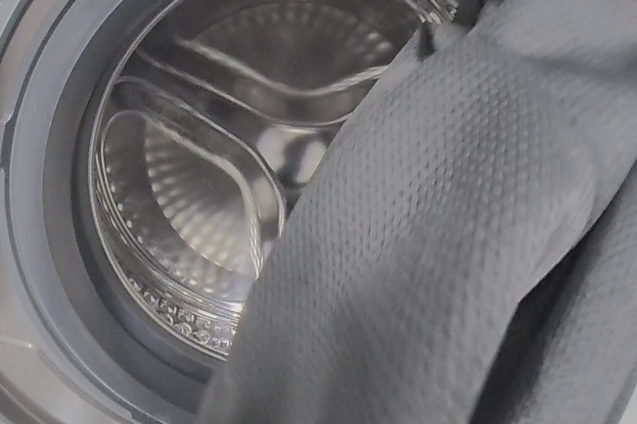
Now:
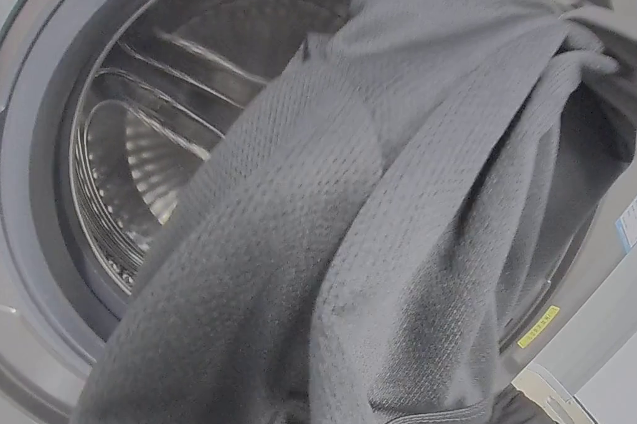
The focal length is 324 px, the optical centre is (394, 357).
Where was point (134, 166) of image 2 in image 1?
[153, 180]
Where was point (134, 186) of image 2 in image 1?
[154, 200]
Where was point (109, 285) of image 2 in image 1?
[132, 308]
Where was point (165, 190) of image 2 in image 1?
[186, 203]
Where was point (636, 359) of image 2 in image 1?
out of view
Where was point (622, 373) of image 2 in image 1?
out of view
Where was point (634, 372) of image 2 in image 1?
out of view
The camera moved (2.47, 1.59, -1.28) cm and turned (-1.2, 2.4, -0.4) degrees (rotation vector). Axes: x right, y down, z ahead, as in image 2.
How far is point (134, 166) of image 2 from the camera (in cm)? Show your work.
Match in image 1: (153, 180)
Lens distortion: too large to triangulate
Estimated depth ≈ 30.3 cm
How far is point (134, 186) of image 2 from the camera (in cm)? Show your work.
Match in image 1: (154, 200)
Lens distortion: too large to triangulate
Estimated depth ≈ 31.8 cm
